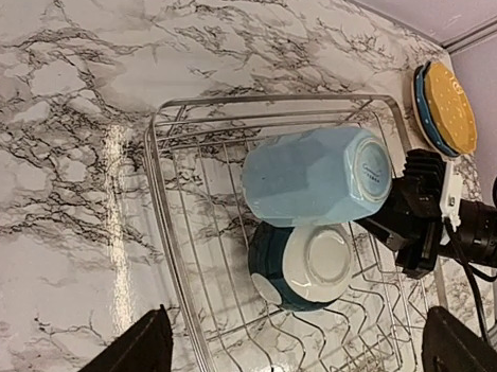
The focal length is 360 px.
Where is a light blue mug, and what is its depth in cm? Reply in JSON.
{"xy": [326, 175], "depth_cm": 24.5}
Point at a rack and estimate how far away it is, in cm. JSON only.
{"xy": [355, 344], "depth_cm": 43.4}
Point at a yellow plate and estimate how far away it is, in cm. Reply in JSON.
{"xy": [449, 106], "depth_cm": 67.2}
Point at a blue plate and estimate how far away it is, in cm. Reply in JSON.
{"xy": [424, 116], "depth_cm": 61.3}
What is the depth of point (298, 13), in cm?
54.5
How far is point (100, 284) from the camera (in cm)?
28.3
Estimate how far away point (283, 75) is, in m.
0.488
